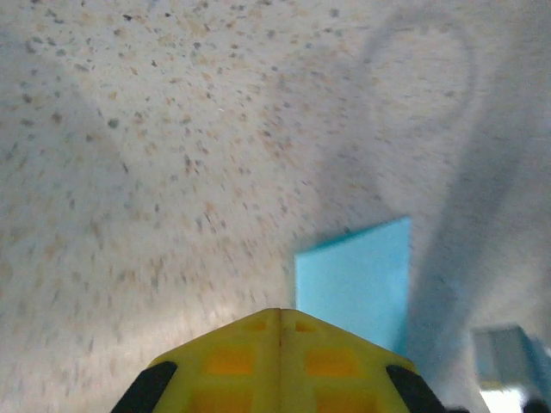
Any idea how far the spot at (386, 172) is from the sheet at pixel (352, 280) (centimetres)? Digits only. 6.4
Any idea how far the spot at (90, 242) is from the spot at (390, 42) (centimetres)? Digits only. 17.0
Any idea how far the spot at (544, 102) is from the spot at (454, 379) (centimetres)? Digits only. 26.5
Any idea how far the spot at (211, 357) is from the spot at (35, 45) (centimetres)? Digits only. 9.7
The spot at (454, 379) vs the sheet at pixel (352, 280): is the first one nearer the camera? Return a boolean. false
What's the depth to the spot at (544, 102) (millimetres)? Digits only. 309
